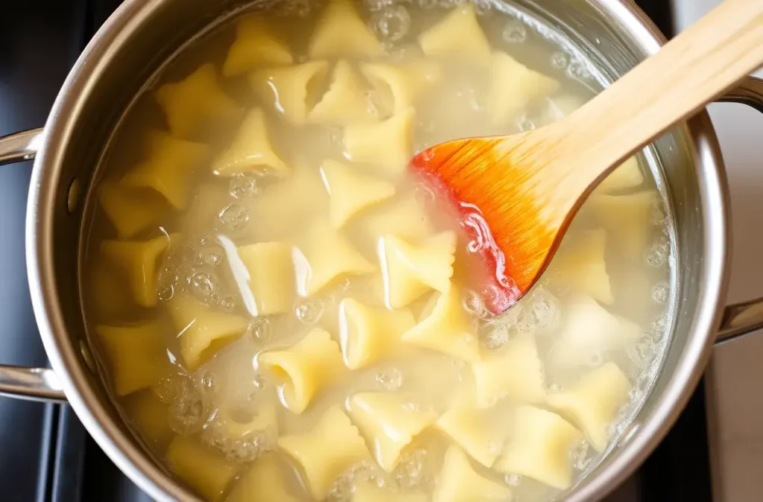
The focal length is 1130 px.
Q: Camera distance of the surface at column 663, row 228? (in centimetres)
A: Looks like 44.2cm.
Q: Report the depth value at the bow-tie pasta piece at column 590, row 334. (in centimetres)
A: 42.5cm, roughly.
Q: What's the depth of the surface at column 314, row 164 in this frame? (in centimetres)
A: Depth: 43.9cm.
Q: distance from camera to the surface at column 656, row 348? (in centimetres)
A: 42.7cm or so.
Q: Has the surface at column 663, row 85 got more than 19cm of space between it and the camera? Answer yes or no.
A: yes
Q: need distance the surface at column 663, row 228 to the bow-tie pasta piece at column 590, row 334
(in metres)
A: ~0.054m
